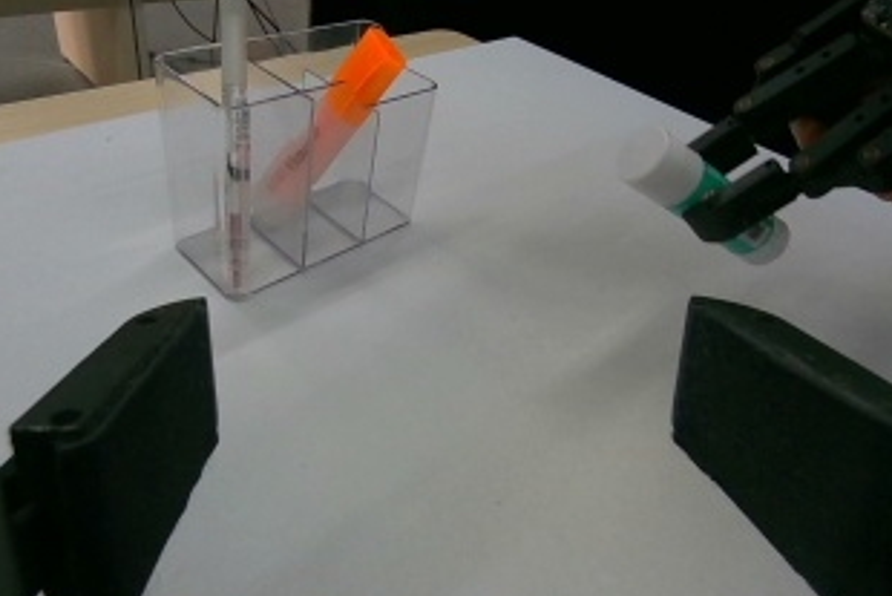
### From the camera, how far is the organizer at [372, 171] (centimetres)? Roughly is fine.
About 32 cm from the camera.

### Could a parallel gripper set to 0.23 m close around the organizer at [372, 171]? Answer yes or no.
yes

